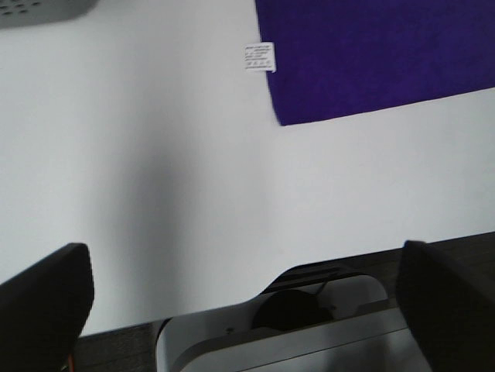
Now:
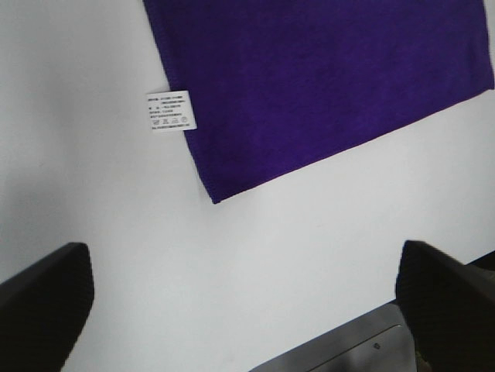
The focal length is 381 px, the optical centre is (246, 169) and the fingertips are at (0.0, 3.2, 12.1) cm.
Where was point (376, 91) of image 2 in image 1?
[416, 66]
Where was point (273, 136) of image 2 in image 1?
[330, 87]
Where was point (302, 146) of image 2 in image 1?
[352, 99]
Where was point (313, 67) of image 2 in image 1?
[367, 40]
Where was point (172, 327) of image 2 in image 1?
[240, 213]
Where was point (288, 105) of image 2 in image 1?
[344, 66]
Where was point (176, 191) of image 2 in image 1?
[256, 113]
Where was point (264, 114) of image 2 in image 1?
[325, 69]
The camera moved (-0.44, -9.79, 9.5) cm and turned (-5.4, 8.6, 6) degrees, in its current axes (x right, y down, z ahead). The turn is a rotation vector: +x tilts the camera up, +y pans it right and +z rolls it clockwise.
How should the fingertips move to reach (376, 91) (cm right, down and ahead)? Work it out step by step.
Same point in image 1: (416, 66)
Lens distortion: small
Without the rotation = (416, 66) rotated by (5.4, -8.6, -6) degrees = (342, 19)
Disparity in y = 19 - 91 = -72 px
Pixels from centre = 19 - 169 = -150 px
Depth = (focal length × move down - pixels from centre × move ahead) / disparity = (381 × (-9.79) - (-150) × 9.5) / (-72) = (-3729.99 - (-1425)) / (-72) = -2304.99 / (-72) = 32.0 cm
Right of the camera = (x - centre x) × depth / focal length = (376 - 246) × 32.0 / 381 = 10.9 cm
Down from the camera = (y - centre y) × depth / focal length = (91 - 169) × 32.0 / 381 = -6.6 cm
Offset = (right, down, depth) - fingertips = (10.9, -6.6, 32.0) - (0.0, 3.2, 12.1) = (10.9, -9.8, 19.9) cm
Between the fingers? no
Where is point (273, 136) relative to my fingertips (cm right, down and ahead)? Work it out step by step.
Same point in image 1: (330, 87)
Lens distortion: small
Without the rotation = (330, 87) rotated by (5.4, -8.6, -6) degrees = (262, 45)
Disparity in y = 45 - 136 = -91 px
Pixels from centre = 45 - 169 = -124 px
Depth = (focal length × move down - pixels from centre × move ahead) / disparity = (381 × (-9.79) - (-124) × 9.5) / (-91) = (-3729.99 - (-1178)) / (-91) = -2551.99 / (-91) = 28.0 cm
Right of the camera = (x - centre x) × depth / focal length = (273 - 246) × 28.0 / 381 = 2.0 cm
Down from the camera = (y - centre y) × depth / focal length = (136 - 169) × 28.0 / 381 = -2.4 cm
Offset = (right, down, depth) - fingertips = (2.0, -2.4, 28.0) - (0.0, 3.2, 12.1) = (2.0, -5.6, 15.9) cm
Between the fingers? no
